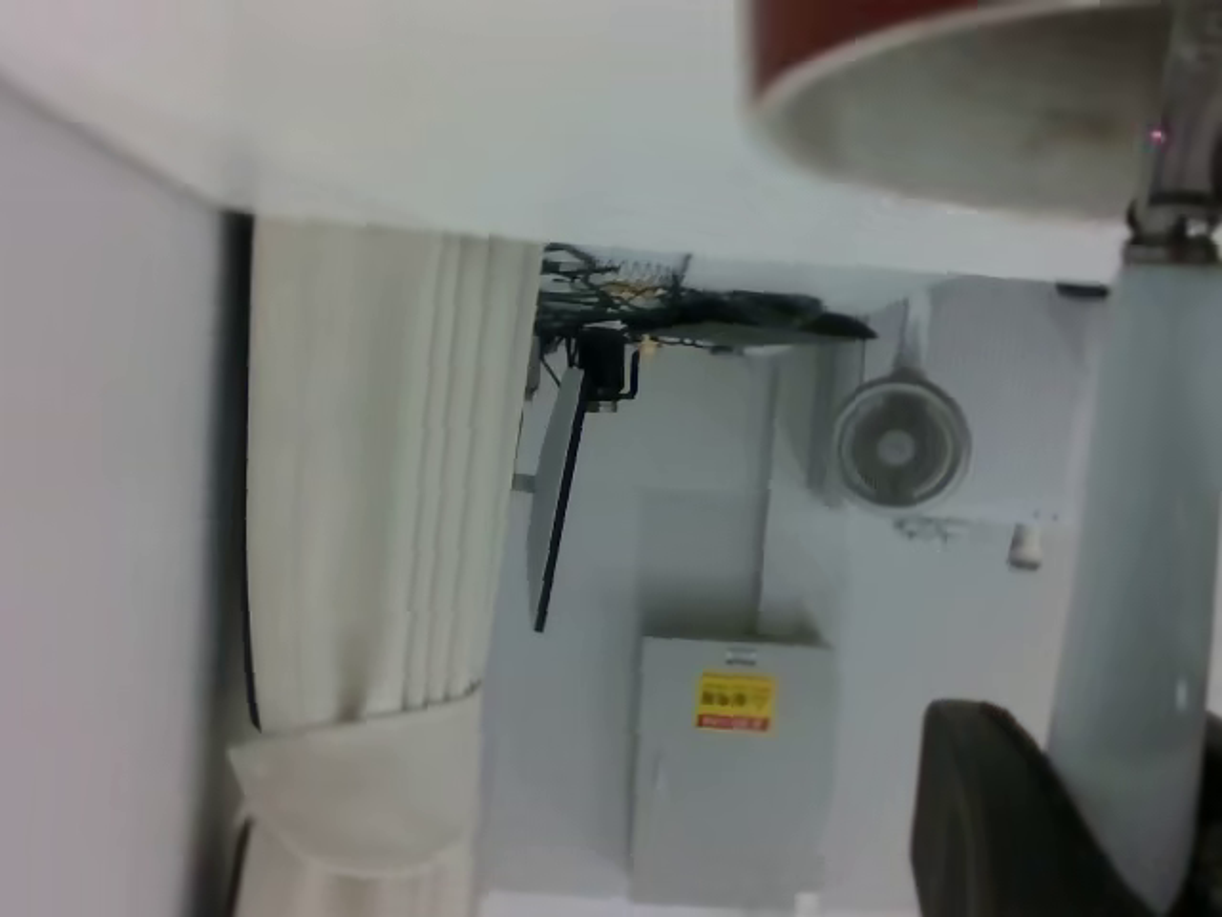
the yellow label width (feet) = 0.8
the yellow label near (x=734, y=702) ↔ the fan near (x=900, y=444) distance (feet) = 3.2
